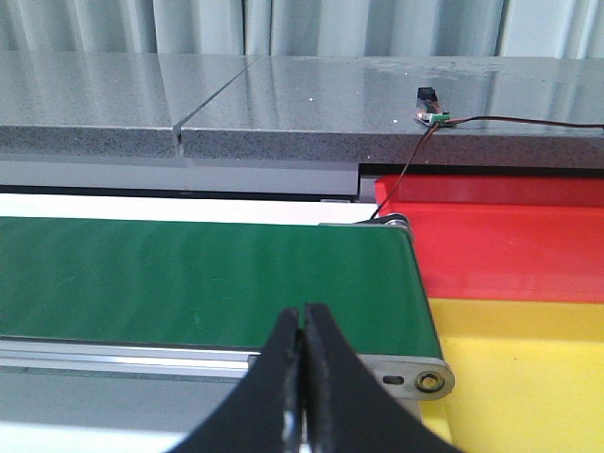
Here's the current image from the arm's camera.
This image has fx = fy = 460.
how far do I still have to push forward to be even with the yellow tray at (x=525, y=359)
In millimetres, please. approx. 193 mm
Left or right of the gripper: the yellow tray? right
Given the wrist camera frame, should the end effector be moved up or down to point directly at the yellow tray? down
